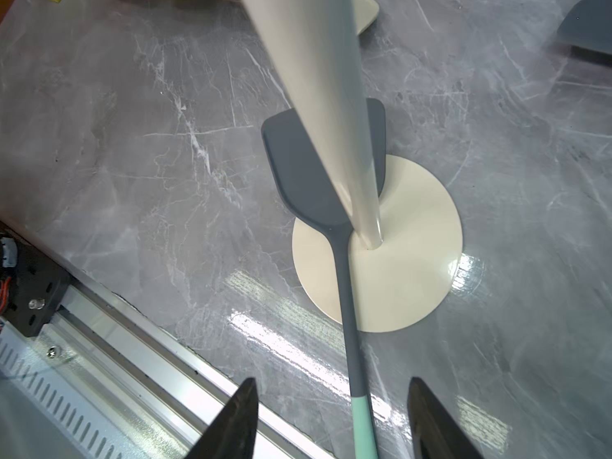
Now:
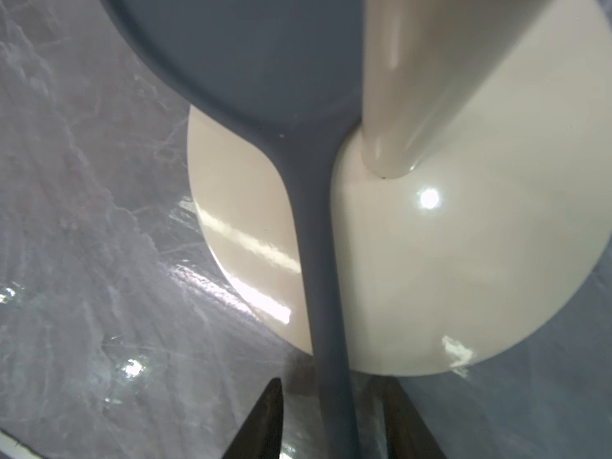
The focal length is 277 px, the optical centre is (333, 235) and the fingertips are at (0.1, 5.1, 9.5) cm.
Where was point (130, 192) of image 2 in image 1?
[269, 245]
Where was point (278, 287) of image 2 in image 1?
[331, 305]
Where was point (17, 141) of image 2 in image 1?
[224, 225]
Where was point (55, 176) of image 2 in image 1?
[238, 239]
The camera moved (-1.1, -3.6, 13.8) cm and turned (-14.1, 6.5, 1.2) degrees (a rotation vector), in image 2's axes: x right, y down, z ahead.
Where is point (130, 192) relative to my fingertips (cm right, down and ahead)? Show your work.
In image 1: (269, 245)
Lens distortion: small
With the camera's turn undone = (269, 245) rotated by (14.1, -6.5, -1.2) degrees = (232, 177)
Shift in x = 232 - 130 = 102 px
Pixels from centre = 232 - 333 = -101 px
Depth = (focal length * move right - pixels from centre * move ahead) / shift = (277 * (-1.1) - (-101) * 13.8) / 102 = (-304.7 - (-1393.8)) / 102 = 1089.1 / 102 = 10.7 cm
Right of the camera: about -7.9 cm
Down from the camera: about -1.5 cm
From the fingertips = (right, down, depth) - fingertips = (-7.9, -1.5, 10.7) - (0.1, 5.1, 9.5) = (-8.0, -6.6, 1.2) cm
If I closed now, would that point be between the fingertips? no
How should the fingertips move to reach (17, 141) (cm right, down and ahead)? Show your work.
In image 1: (224, 225)
Lens distortion: small
With the camera's turn undone = (224, 225) rotated by (14.1, -6.5, -1.2) degrees = (179, 155)
Shift in x = 179 - 17 = 162 px
Pixels from centre = 179 - 333 = -154 px
Depth = (focal length * move right - pixels from centre * move ahead) / shift = (277 * (-1.1) - (-154) * 13.8) / 162 = (-304.7 - (-2125.2)) / 162 = 1820.5 / 162 = 11.2 cm
Right of the camera: about -12.8 cm
Down from the camera: about -3.5 cm
From the fingertips = (right, down, depth) - fingertips = (-12.8, -3.5, 11.2) - (0.1, 5.1, 9.5) = (-12.9, -8.6, 1.7) cm
If I closed now, would that point be between the fingertips? no
